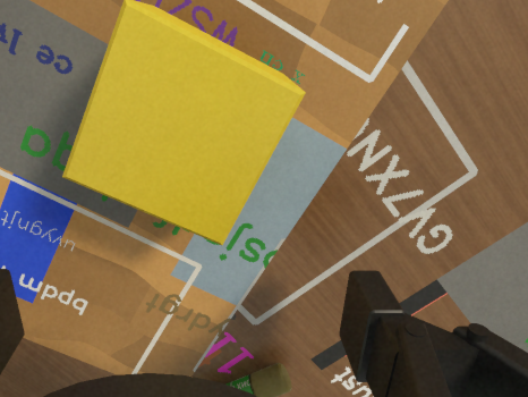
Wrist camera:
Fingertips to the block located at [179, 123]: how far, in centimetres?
5.8
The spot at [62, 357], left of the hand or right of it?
left
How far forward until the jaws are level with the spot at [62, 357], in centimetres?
3.2
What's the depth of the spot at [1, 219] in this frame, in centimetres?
15.4
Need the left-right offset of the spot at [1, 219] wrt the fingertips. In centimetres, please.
6.7 left
